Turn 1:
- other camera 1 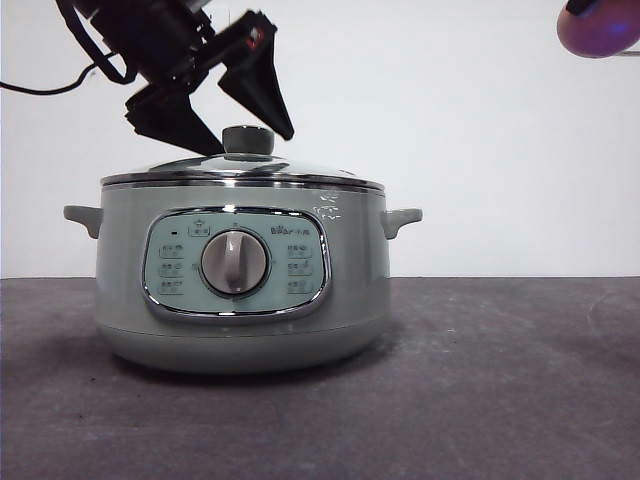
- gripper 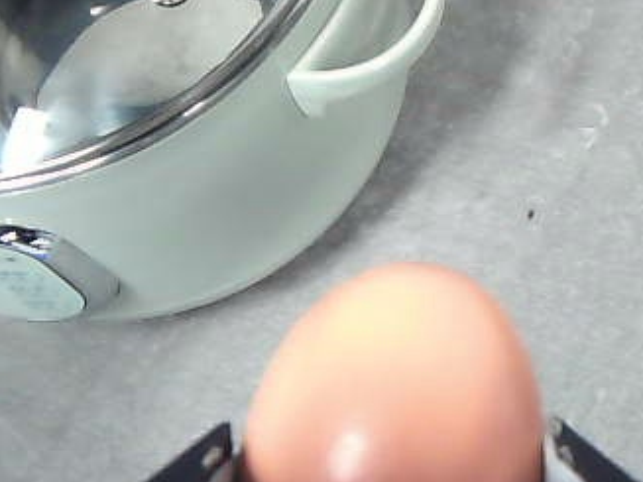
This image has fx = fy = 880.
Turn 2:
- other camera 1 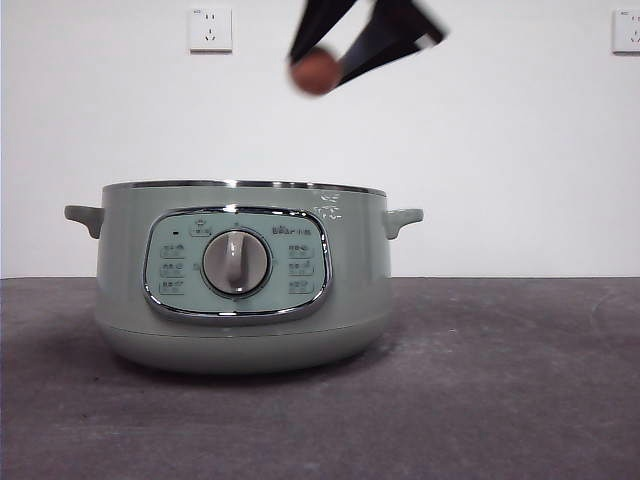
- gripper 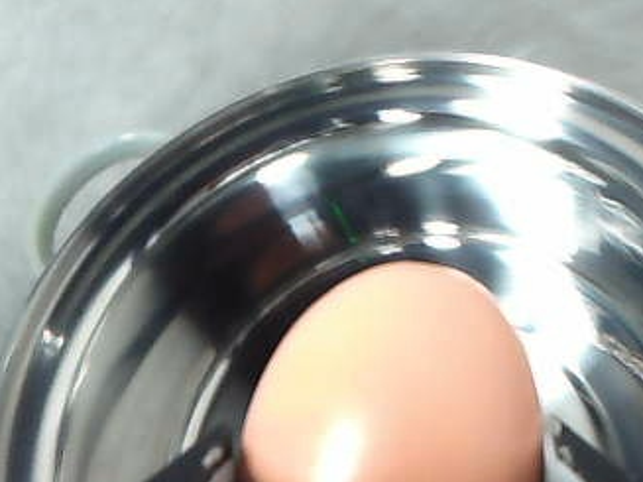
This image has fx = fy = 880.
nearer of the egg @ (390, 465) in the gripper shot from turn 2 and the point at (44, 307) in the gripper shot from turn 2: the egg @ (390, 465) in the gripper shot from turn 2
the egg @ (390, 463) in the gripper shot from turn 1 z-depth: 10.5 cm
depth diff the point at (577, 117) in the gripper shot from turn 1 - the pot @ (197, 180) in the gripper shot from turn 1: 9.7 cm
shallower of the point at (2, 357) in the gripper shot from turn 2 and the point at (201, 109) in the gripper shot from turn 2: the point at (2, 357) in the gripper shot from turn 2
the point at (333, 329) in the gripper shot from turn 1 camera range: 11.9 cm
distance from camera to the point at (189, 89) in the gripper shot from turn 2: 50.1 cm
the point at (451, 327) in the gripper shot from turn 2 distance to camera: 11.8 cm
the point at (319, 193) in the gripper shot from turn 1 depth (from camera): 35.3 cm
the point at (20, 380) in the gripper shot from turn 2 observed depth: 28.3 cm
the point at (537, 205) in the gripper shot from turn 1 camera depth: 38.7 cm
